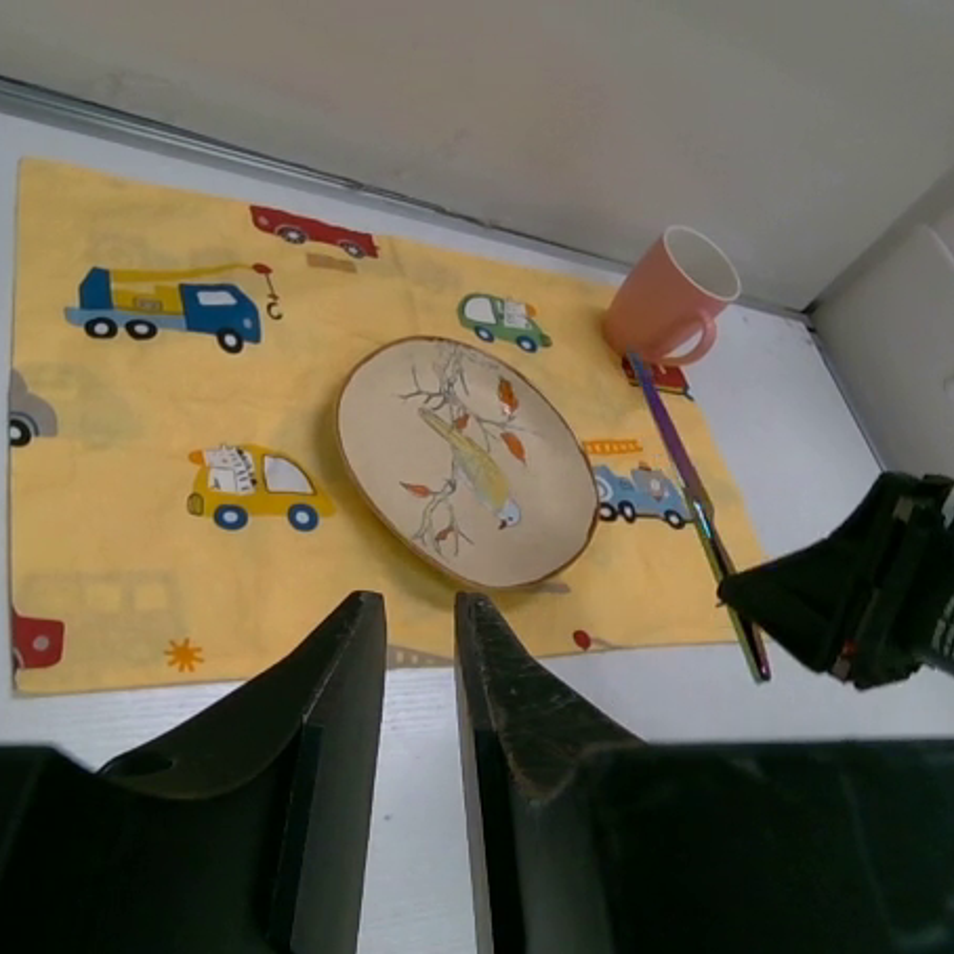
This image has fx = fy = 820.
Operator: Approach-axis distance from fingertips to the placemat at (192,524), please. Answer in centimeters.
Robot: 20 cm.
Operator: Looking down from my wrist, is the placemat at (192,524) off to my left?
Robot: Yes.
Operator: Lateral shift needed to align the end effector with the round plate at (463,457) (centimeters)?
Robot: Right: 2 cm.
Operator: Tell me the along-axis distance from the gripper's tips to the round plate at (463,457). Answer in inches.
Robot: 12 in.
